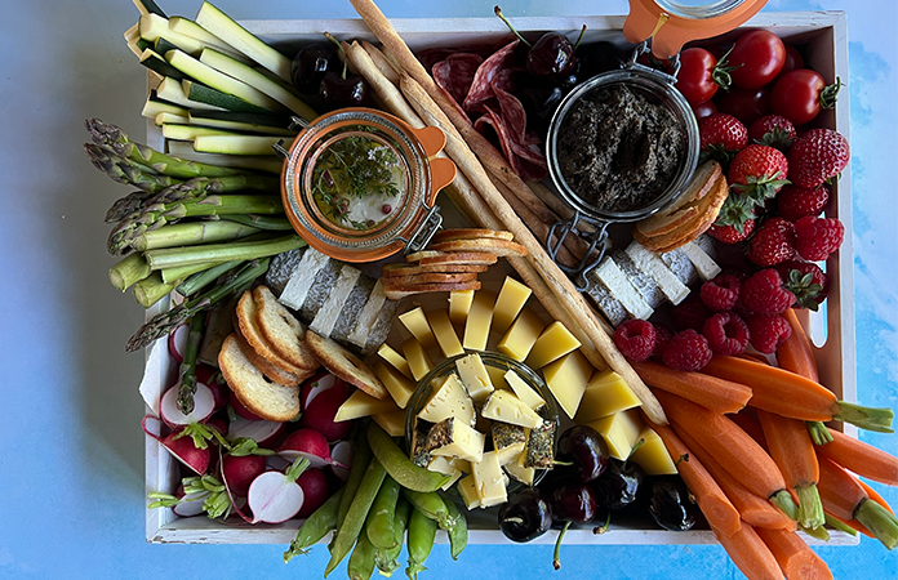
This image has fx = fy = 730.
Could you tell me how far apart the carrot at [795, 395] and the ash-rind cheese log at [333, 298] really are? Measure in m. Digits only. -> 0.258
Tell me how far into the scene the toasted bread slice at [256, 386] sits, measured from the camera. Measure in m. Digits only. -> 0.409
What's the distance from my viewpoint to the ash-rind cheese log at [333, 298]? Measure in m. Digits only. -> 0.414
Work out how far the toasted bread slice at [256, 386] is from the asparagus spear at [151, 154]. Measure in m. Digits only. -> 0.136
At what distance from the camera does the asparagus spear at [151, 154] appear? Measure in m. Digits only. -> 0.375
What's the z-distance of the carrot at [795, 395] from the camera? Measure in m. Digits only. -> 0.392
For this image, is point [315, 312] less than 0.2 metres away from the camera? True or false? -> false
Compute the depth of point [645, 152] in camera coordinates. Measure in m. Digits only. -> 0.379
